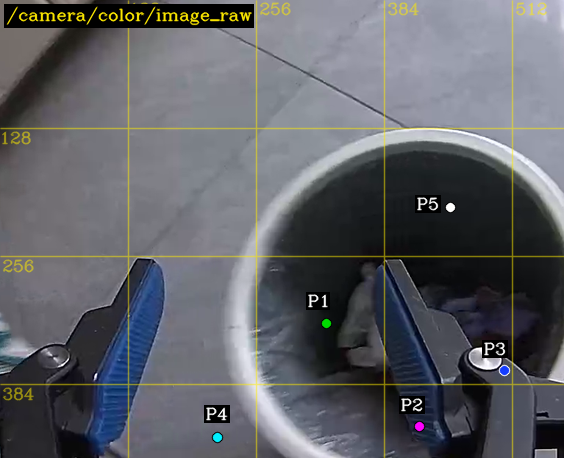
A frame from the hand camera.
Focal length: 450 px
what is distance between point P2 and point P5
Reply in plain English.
Point P2 and point P5 sit about 29.4 cm from each other.

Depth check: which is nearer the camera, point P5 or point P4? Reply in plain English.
Of point P4 and point P5, the one nearer the lens is point P5.

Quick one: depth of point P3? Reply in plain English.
Point P3 sits 7.3 cm from the camera.

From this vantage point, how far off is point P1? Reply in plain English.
The range from the camera to point P1 is 40.0 cm.

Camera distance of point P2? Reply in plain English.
The distance between the camera and point P2 comes out to 7.4 cm.

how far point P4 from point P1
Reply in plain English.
Between point P4 and point P1, the distance is 28.5 cm.

